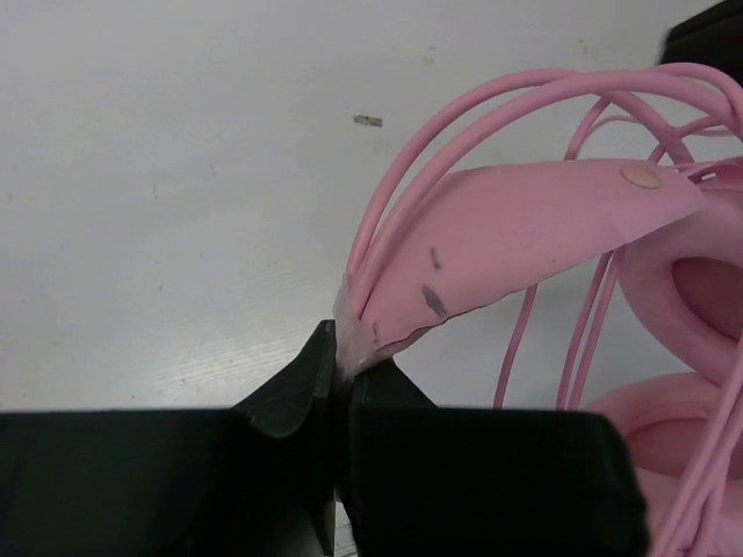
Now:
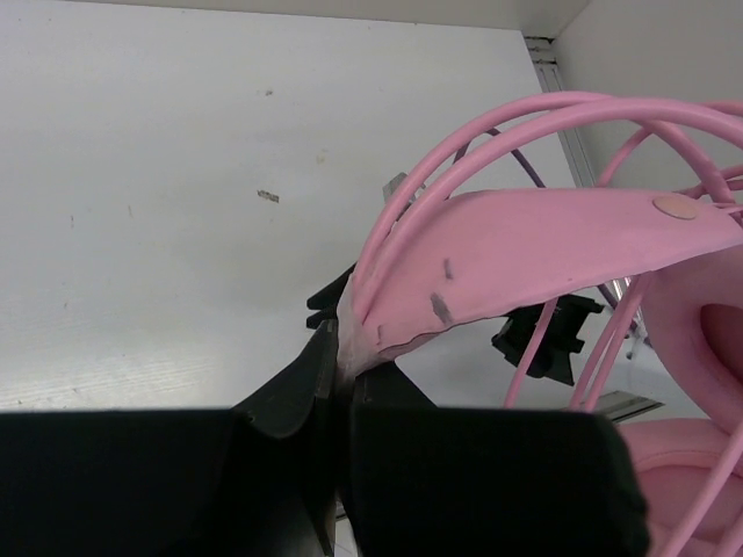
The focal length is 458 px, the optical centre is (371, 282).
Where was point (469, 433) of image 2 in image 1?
on the gripper
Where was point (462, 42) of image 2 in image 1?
out of view
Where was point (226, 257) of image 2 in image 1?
[327, 206]
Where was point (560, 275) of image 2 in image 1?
moved
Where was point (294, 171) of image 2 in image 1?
[396, 82]
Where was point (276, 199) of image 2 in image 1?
[379, 122]
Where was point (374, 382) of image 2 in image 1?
on the gripper
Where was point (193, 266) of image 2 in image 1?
[289, 223]
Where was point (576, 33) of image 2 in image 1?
out of view
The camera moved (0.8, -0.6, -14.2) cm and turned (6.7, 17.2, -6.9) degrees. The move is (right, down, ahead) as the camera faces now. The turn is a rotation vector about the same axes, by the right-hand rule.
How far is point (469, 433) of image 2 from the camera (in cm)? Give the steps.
Match in image 1: it moves with the camera, so can't triangulate
Depth ~ 3.3 cm
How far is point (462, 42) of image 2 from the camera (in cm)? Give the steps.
Match in image 1: out of view, so can't triangulate
Depth ~ 83.3 cm
